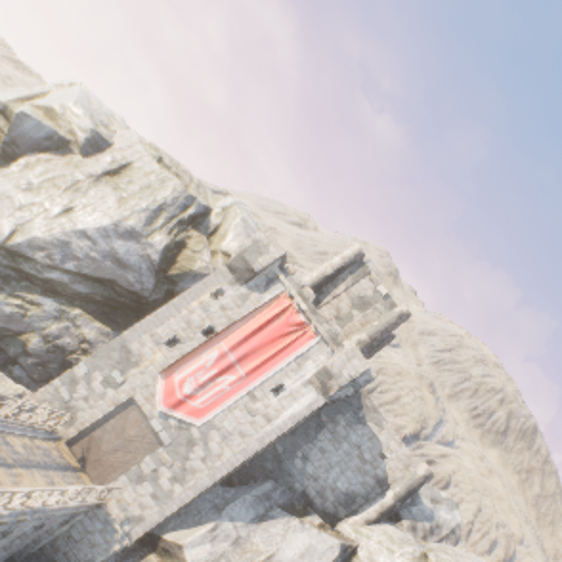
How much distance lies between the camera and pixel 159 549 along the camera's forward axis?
95.1 feet

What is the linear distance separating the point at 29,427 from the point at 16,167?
54.8ft

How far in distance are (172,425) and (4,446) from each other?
351 inches

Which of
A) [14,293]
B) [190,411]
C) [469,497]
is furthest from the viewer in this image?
[469,497]

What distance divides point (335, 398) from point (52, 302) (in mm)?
15664

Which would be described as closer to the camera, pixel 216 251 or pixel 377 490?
pixel 377 490

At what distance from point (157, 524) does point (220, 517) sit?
3.12 m

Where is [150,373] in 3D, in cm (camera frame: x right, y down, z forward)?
(-664, 492, 3147)

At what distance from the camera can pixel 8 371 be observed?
3336cm

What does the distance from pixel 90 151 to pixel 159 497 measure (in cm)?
2146

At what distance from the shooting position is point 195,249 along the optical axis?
3625cm

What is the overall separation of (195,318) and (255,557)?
1254 centimetres

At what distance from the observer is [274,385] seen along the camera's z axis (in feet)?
102

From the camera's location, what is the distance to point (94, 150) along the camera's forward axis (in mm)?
39869

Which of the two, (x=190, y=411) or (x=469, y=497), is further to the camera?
(x=469, y=497)

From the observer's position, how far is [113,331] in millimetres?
33800

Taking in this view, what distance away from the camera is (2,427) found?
24473 millimetres

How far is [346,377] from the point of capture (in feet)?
101

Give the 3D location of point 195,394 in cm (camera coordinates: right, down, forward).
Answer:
(-429, 593, 3096)

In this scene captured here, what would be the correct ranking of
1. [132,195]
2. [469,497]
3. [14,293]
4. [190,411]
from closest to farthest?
[190,411] < [14,293] < [132,195] < [469,497]

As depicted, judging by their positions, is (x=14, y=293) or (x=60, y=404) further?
(x=14, y=293)

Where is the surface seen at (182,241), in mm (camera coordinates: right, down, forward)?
(-5488, -1929, 36120)

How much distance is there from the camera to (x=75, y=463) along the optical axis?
29613 mm
